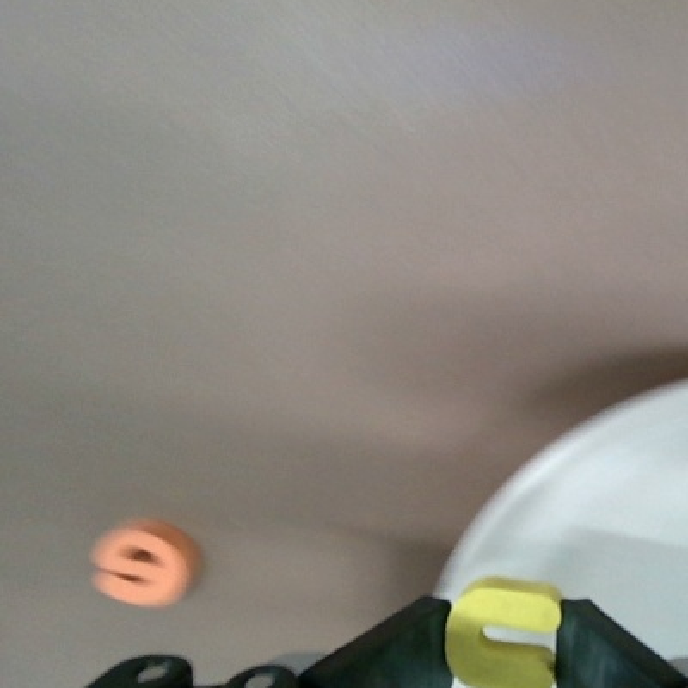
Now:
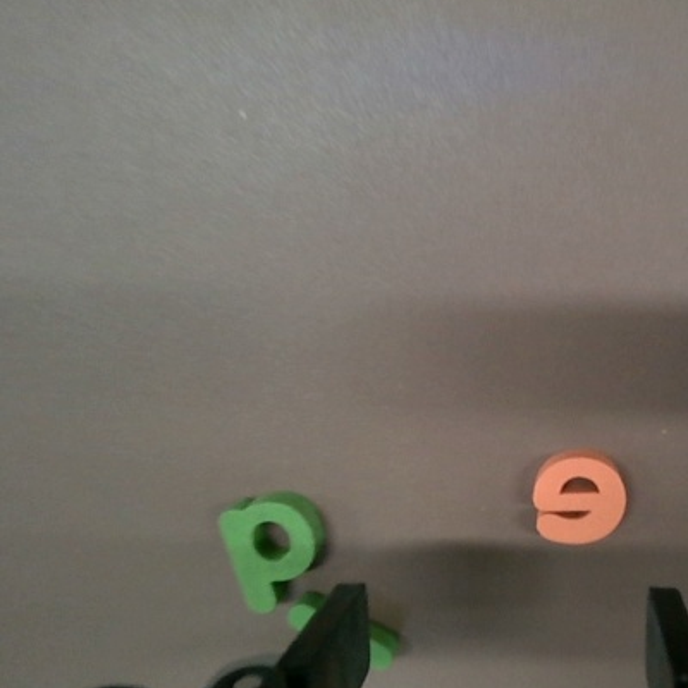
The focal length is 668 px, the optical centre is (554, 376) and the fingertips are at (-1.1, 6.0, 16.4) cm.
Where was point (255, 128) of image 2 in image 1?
out of view
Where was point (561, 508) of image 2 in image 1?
[118, 569]
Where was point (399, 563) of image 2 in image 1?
out of view
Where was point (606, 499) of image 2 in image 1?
[162, 569]
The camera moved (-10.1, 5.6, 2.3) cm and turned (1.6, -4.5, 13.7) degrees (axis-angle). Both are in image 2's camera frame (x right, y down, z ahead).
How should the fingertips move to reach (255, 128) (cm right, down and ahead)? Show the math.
Same point in image 1: out of view, so can't triangulate
Estimated depth ≈ 16.4 cm
Right of the camera = (x − centre x) × depth ÷ focal length = (255 − 554) × 16.4 ÷ 668 = -7.3 cm
Down from the camera = (y − centre y) × depth ÷ focal length = (128 − 376) × 16.4 ÷ 668 = -6.1 cm
From the fingertips = (right, down, depth) − fingertips = (-7.3, -6.1, 16.4) − (-1.1, 6.0, 16.4) = (-6.2, -12.1, 0.0) cm
Is that point where the fingertips would close? no
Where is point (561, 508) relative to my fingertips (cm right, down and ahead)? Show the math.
Same point in image 1: (118, 569)
Lens distortion: small
Corrected for the turn = (118, 569) rotated by (-1.6, 4.5, -13.7) degrees = (242, 669)
Parallax in x = 242 − 561 = -319 px
Pixels from centre = 242 − 554 = -312 px
Depth = (focal length × move right − pixels from centre × move ahead) ÷ parallax = (668 × (-10.1) − (-312) × 2.3) ÷ (-319) = (-6746.8 − (-717.6)) ÷ (-319) = -6029.2 ÷ (-319) = 18.9 cm
Right of the camera = (x − centre x) × depth ÷ focal length = (561 − 554) × 18.9 ÷ 668 = 0.2 cm
Down from the camera = (y − centre y) × depth ÷ focal length = (508 − 376) × 18.9 ÷ 668 = 3.7 cm
From the fingertips = (right, down, depth) − fingertips = (0.2, 3.7, 18.9) − (-1.1, 6.0, 16.4) = (1.3, -2.3, 2.5) cm
Is that point where the fingertips would close? no
